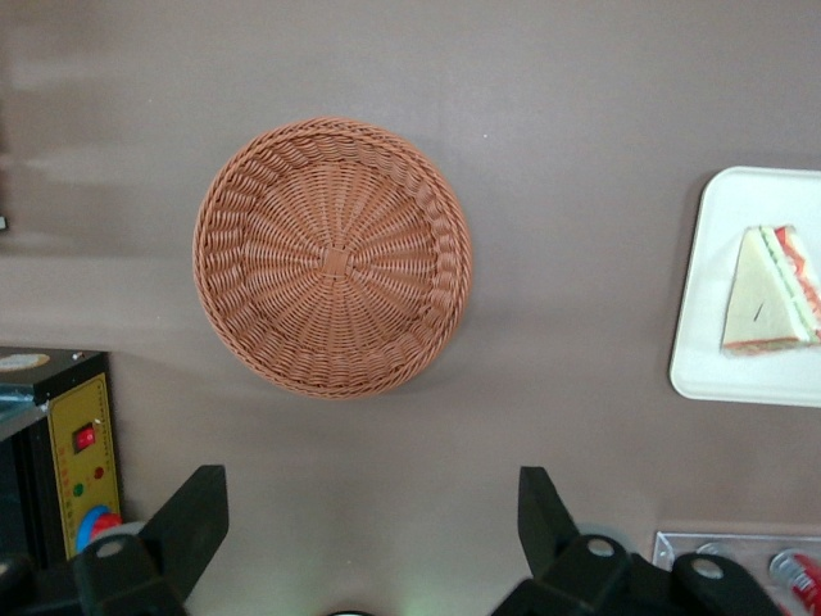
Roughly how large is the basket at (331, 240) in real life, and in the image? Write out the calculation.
True size ≈ 29.0 cm
Edges: (332, 118), (332, 398)
Size in the image = 398 - 118 = 280 px
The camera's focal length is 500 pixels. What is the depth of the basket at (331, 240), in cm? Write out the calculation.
Depth = focal length · true size / size in the image = 500 · 29.0 / 280 = 51.8 cm
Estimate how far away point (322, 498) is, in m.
0.639
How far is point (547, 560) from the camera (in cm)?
11.6
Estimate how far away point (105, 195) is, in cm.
56.1
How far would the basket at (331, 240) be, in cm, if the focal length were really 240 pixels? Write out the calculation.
Depth = focal length · true size / size in the image = 240 · 29.0 / 280 = 24.9 cm
